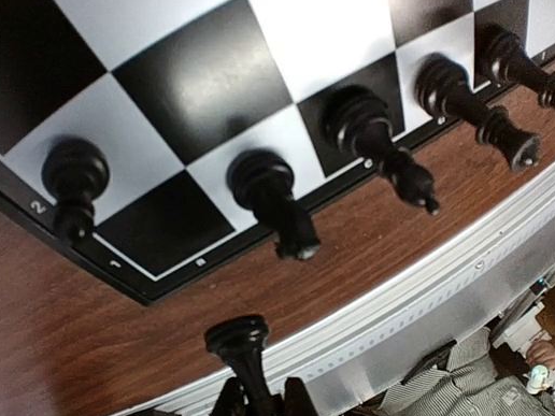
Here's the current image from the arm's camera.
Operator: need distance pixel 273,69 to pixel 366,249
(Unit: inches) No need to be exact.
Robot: 5 inches
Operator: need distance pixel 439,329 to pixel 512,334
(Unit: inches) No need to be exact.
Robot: 24 inches
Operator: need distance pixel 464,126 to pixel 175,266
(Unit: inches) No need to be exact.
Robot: 5 inches
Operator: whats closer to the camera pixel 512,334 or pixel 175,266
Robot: Pixel 175,266
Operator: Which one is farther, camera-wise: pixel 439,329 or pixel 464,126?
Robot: Pixel 439,329
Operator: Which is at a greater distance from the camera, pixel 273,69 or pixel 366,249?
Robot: Pixel 366,249
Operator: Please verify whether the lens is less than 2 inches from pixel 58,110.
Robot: Nope
